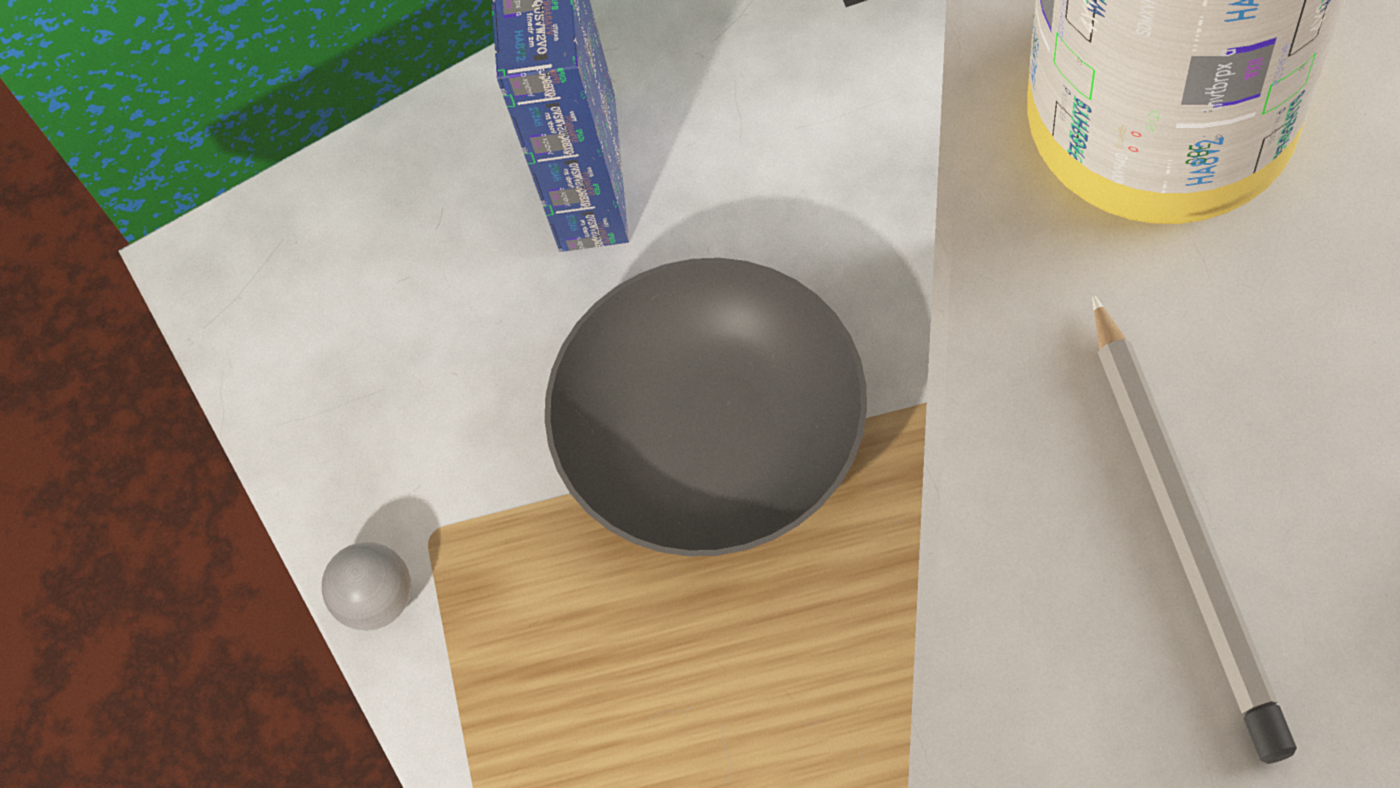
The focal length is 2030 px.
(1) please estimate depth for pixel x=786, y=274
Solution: 106.5cm
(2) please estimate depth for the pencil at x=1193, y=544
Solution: 43.6cm
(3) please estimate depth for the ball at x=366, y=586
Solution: 97.5cm
